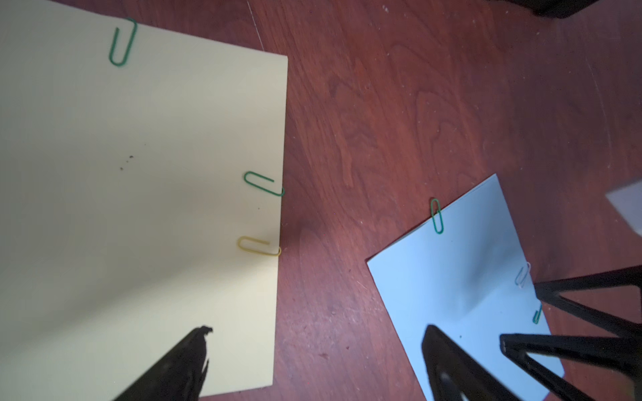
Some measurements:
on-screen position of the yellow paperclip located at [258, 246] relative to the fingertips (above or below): above
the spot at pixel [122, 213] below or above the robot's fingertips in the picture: above
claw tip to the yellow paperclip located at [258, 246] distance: 7 centimeters
